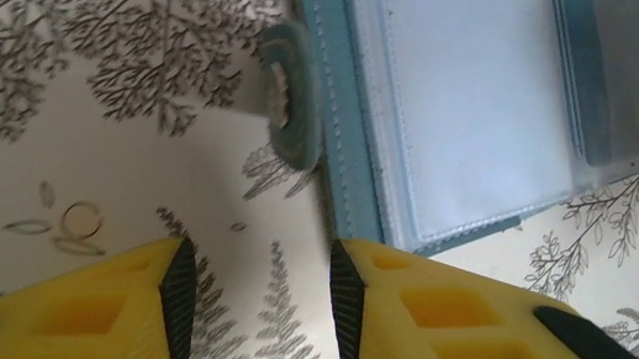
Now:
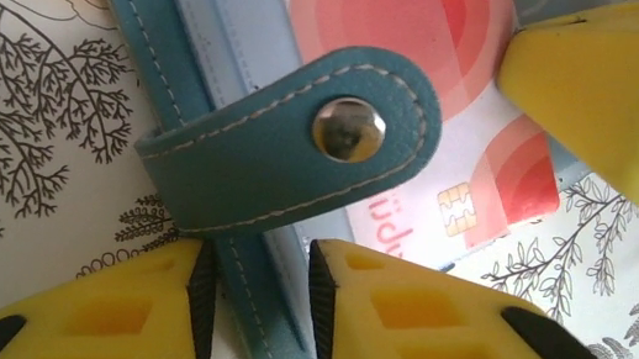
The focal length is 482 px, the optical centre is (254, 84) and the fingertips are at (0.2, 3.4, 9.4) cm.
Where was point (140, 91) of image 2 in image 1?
[293, 15]
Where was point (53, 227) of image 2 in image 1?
[231, 118]
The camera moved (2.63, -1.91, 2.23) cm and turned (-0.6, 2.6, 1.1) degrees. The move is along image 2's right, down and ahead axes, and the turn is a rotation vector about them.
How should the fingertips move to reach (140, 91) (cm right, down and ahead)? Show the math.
In image 1: (293, 15)
Lens distortion: small
With the camera's turn undone = (293, 15) rotated by (0.6, -2.6, -1.1) degrees = (270, 9)
Disparity in x = 270 - 140 = 130 px
Pixels from centre = 270 - 254 = 16 px
Depth = (focal length × move right - pixels from centre × move ahead) / disparity = (482 × 2.63 - 16 × 2.23) / 130 = (1267.66 - 35.68) / 130 = 1231.98 / 130 = 9.5 cm
Right of the camera = (x - centre x) × depth / focal length = (140 - 254) × 9.5 / 482 = -2.2 cm
Down from the camera = (y - centre y) × depth / focal length = (91 - 84) × 9.5 / 482 = 0.1 cm
From the fingertips = (right, down, depth) - fingertips = (-2.2, 0.1, 9.5) - (0.2, 3.4, 9.4) = (-2.4, -3.3, 0.1) cm
Between the fingers? no
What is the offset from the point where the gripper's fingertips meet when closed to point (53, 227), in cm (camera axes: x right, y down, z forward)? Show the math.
In image 1: (231, 118)
Lens distortion: small
With the camera's turn undone = (231, 118) rotated by (0.6, -2.6, -1.1) degrees = (210, 114)
Disparity in x = 210 - 53 = 157 px
Pixels from centre = 210 - 254 = -44 px
Depth = (focal length × move right - pixels from centre × move ahead) / disparity = (482 × 2.63 - (-44) × 2.23) / 157 = (1267.66 - (-98.12)) / 157 = 1365.78 / 157 = 8.7 cm
Right of the camera = (x - centre x) × depth / focal length = (53 - 254) × 8.7 / 482 = -3.6 cm
Down from the camera = (y - centre y) × depth / focal length = (227 - 84) × 8.7 / 482 = 2.6 cm
From the fingertips = (right, down, depth) - fingertips = (-3.6, 2.6, 8.7) - (0.2, 3.4, 9.4) = (-3.8, -0.8, -0.7) cm
Between the fingers? maybe
